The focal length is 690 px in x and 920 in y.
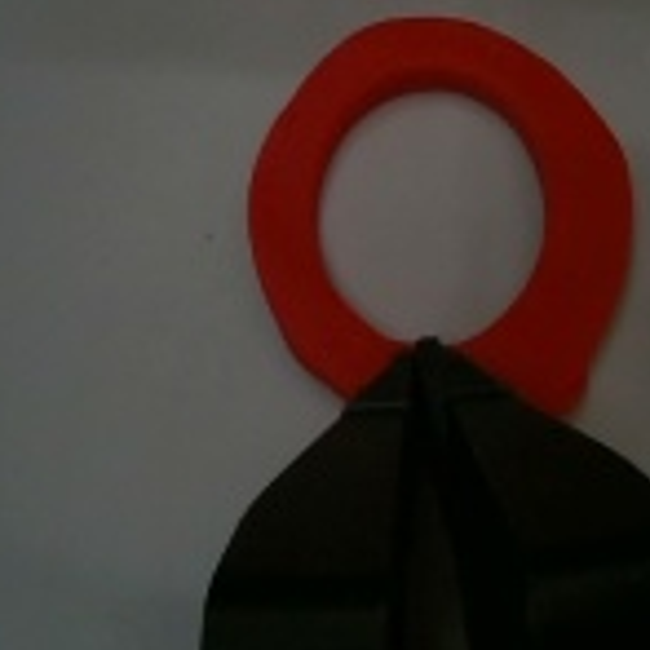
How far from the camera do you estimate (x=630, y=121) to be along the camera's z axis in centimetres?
16.1

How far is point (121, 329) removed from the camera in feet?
0.54

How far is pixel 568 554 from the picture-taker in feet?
0.24

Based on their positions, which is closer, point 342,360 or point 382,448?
point 382,448

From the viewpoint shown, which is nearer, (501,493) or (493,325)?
(501,493)

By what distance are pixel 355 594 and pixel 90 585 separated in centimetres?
9.3

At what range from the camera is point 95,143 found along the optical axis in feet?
0.60

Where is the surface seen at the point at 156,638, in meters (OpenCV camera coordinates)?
(-0.033, 0.047, 0.144)

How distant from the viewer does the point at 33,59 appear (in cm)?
19.4

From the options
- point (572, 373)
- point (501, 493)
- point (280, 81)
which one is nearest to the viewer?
point (501, 493)

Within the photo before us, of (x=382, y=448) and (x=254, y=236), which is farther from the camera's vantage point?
(x=254, y=236)

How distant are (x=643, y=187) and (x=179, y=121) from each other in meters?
0.12

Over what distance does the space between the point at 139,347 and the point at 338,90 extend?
6.6cm

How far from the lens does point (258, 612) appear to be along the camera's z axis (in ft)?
0.24

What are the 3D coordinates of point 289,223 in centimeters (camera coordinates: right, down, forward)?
(-0.8, -1.8, 16.1)

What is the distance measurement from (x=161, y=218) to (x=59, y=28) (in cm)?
5.9

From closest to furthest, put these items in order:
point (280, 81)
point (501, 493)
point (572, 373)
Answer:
point (501, 493)
point (572, 373)
point (280, 81)

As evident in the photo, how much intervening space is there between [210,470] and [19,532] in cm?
4.1

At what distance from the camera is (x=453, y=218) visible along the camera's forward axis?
16.0cm

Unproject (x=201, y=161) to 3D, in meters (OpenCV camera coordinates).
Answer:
(-0.031, -0.031, 0.176)

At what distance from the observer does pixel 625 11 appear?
17.2 cm

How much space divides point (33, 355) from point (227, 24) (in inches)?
3.17

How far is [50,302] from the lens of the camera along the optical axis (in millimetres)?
170
